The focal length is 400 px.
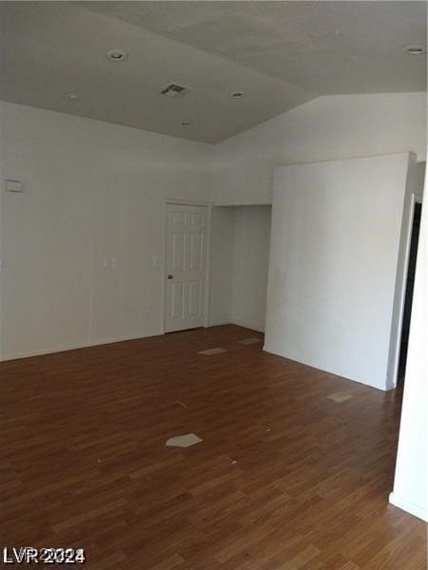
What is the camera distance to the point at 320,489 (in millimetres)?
2502

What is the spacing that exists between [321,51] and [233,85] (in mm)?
1211

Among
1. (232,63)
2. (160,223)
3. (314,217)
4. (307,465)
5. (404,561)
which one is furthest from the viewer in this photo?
(160,223)

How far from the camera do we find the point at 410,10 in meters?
2.47

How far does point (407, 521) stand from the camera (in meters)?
2.26

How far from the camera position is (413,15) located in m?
2.53

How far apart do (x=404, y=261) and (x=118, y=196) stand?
11.8 ft

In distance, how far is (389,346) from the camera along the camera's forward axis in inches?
163

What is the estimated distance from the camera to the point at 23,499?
231cm

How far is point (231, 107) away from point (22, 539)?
4.66 metres

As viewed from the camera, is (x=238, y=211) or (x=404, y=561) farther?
(x=238, y=211)

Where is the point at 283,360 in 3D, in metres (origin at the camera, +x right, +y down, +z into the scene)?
(0.88, 0.95, 5.04)

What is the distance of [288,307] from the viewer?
16.7 feet

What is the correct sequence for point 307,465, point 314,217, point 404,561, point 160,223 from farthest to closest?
point 160,223 → point 314,217 → point 307,465 → point 404,561

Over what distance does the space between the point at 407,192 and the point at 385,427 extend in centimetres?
225

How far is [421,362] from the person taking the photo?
2238 millimetres

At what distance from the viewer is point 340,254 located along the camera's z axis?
14.7 ft

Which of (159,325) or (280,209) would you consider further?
(159,325)

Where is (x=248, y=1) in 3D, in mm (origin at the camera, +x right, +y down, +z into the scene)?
(223, -1821, 2566)

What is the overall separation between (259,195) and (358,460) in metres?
3.80

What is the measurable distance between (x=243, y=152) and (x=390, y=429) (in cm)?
418

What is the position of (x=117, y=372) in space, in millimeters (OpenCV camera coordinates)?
(-1063, 969, 4406)

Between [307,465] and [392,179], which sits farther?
[392,179]
